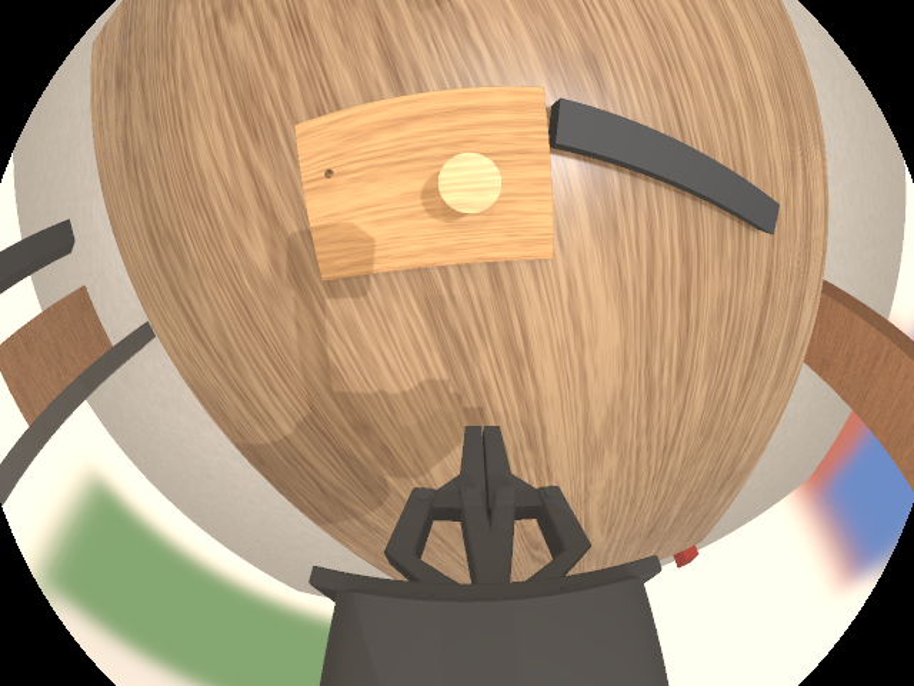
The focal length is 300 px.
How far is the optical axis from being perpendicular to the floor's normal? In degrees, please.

60°.

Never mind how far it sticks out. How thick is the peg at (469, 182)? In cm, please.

2.3 centimetres.

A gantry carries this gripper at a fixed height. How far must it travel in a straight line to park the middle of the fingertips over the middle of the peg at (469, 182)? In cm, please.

9.4 centimetres.

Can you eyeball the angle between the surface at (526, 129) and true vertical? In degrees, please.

90°.

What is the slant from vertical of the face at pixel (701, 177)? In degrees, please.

90°.

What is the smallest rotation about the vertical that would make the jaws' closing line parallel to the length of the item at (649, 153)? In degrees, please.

5°.

